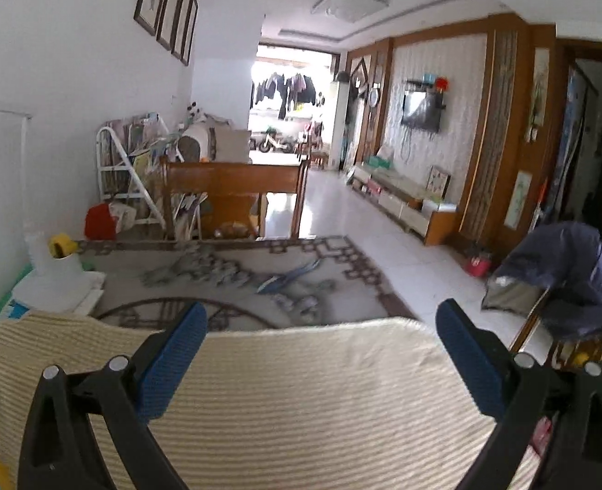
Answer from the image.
> Looking at this photo, what's the depth of pixel (200,20)?
(a) 2.4 m (b) 0.8 m (c) 4.0 m (d) 1.4 m
a
> Of the striped cream cloth near (324,393) and pixel (272,124), which one is farther from the camera?
(a) pixel (272,124) (b) the striped cream cloth near (324,393)
a
> How far from the camera would you say pixel (493,240) is?
(a) 2.1 m (b) 1.0 m
a
> What's the distance from my viewpoint to pixel (487,292)?
(a) 2.4 m (b) 4.3 m (c) 0.7 m (d) 1.3 m
c
